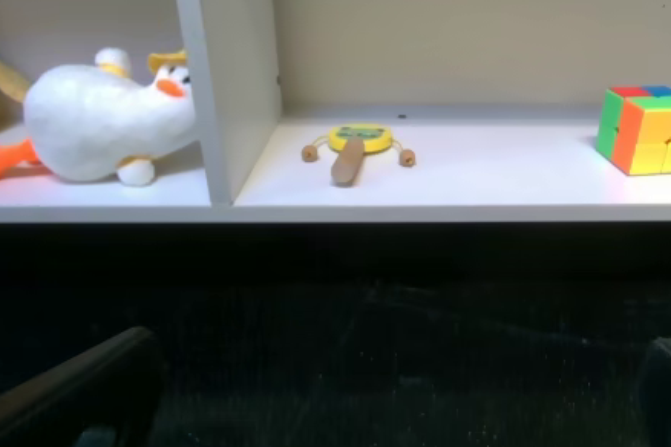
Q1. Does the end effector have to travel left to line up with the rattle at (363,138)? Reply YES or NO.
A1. YES

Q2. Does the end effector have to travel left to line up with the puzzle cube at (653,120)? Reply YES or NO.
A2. NO

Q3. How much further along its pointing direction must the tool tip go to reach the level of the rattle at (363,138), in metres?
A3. 0.286 m

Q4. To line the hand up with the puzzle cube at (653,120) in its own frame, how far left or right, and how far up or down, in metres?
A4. right by 0.163 m, then down by 0.044 m

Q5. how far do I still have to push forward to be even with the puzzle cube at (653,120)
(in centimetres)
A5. 24.3 cm

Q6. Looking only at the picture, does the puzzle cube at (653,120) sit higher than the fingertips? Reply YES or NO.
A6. YES

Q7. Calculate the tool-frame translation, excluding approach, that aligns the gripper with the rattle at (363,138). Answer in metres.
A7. left by 0.034 m, then down by 0.077 m

